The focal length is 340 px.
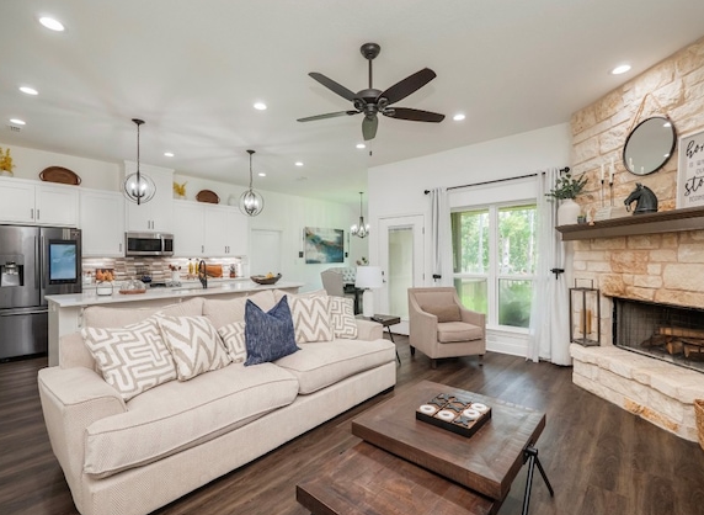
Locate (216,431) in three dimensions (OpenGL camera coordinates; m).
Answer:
(-0.80, -1.03, -1.98)

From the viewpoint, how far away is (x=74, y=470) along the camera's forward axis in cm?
164

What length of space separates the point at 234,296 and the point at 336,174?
3.09 metres

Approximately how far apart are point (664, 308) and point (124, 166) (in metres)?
7.51

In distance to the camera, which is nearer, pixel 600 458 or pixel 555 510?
pixel 555 510

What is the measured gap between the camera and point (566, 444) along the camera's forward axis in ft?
7.81

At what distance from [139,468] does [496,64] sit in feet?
12.4

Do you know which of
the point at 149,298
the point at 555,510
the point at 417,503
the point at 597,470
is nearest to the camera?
the point at 417,503

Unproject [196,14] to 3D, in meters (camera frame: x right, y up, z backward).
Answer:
(-1.05, 1.64, -2.37)

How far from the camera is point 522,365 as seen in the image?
4.16m

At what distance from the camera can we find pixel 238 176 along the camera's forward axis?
22.4 feet

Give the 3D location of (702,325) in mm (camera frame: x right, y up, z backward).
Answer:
(3036, -595, -2862)

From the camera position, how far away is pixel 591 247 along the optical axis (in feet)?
12.3

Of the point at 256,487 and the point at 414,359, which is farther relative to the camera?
the point at 414,359

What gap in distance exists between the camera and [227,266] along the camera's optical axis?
7.29m

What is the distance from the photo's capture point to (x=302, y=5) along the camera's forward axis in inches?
89.3

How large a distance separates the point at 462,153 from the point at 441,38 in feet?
8.83

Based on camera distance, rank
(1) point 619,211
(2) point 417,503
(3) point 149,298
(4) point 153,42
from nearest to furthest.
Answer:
1. (2) point 417,503
2. (4) point 153,42
3. (1) point 619,211
4. (3) point 149,298

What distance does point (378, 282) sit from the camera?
14.2 feet

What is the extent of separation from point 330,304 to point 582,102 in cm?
350

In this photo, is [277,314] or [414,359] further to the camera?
[414,359]

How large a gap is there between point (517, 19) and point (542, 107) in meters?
1.71

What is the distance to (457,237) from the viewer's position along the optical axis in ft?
17.4
